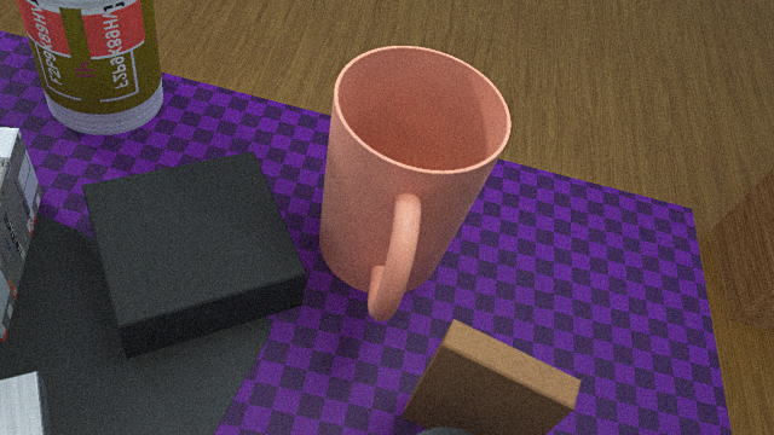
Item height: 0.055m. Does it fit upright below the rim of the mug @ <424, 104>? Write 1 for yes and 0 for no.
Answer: 1
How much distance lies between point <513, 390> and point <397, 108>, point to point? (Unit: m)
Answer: 0.141m
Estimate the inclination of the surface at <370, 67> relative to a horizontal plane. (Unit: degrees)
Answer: 88 deg
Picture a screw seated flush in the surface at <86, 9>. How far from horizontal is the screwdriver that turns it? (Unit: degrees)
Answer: 1 deg
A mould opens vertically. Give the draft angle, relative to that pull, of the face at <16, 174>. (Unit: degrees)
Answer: 0 deg
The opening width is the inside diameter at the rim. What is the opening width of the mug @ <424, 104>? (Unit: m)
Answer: 0.069m
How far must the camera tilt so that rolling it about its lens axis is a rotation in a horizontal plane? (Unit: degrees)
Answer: 39 deg
